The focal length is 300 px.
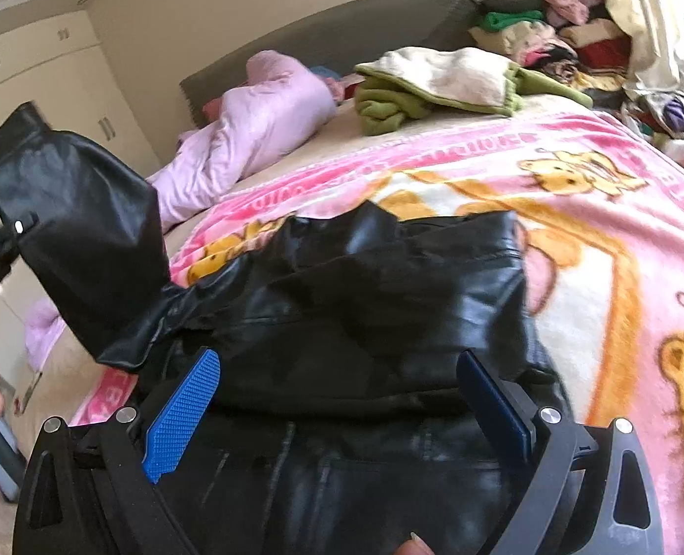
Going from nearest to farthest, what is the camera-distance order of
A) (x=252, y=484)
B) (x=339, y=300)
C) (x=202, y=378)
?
(x=202, y=378), (x=252, y=484), (x=339, y=300)

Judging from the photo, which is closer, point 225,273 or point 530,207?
point 530,207

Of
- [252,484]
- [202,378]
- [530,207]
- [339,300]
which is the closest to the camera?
[202,378]

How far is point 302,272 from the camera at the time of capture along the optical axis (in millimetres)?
320

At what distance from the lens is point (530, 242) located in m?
0.287

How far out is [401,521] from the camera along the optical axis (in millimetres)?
141

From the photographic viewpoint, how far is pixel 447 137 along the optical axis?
56.5 centimetres

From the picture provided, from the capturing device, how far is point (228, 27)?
1.498 meters

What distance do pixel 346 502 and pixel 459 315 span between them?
0.517 ft

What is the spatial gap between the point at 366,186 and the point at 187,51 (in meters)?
2.301

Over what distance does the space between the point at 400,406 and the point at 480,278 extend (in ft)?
0.395

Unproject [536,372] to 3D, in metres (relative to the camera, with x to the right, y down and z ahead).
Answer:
(0.135, 0.067, 0.172)

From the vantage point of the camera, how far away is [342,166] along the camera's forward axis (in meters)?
0.620

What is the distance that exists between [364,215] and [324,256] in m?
0.074

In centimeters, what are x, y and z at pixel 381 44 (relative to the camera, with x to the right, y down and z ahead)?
(24.1, -138.0, 139.6)

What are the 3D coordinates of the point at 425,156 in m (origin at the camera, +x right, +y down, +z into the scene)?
(0.156, -0.224, 0.517)

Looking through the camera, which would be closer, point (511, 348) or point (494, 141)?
point (511, 348)

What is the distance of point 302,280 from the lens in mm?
315

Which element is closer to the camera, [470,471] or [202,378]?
[202,378]

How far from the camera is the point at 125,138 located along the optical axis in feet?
6.445

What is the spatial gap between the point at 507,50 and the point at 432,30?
0.534 m

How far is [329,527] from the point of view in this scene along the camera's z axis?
0.489 ft

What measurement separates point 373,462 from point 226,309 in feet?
0.733
